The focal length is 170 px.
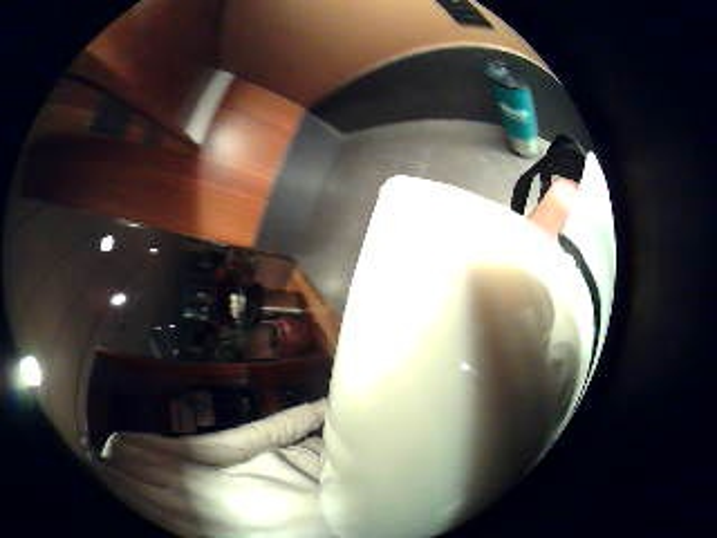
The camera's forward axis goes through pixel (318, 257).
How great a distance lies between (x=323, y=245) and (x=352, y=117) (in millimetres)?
467

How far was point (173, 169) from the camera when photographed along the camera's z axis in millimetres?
437

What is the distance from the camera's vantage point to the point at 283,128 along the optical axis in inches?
20.83

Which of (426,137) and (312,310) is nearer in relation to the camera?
(426,137)

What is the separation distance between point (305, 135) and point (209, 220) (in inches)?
19.17

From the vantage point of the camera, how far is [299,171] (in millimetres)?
635

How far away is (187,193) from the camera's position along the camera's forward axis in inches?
19.61

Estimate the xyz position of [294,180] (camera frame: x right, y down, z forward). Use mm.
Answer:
(-92, -303, 645)

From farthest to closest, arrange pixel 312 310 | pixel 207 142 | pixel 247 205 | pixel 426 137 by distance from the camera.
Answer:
pixel 312 310, pixel 247 205, pixel 207 142, pixel 426 137

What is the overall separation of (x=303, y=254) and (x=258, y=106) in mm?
593

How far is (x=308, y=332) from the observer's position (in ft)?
6.227

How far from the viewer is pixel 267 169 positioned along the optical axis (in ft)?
1.916

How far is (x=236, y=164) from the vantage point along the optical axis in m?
0.529

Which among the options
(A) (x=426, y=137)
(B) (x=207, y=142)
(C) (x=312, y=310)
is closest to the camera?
(A) (x=426, y=137)

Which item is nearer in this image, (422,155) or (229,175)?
(422,155)

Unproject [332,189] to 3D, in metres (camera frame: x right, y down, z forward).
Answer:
(0.055, -0.257, 0.629)

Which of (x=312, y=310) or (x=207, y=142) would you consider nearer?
(x=207, y=142)

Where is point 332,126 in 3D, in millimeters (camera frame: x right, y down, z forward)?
(58, -526, 593)

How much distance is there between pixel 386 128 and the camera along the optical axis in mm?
446

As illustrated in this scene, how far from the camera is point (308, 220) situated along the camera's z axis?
742mm

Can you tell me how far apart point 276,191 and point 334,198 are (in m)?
0.228

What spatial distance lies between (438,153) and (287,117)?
509 millimetres

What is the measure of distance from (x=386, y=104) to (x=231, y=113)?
485mm
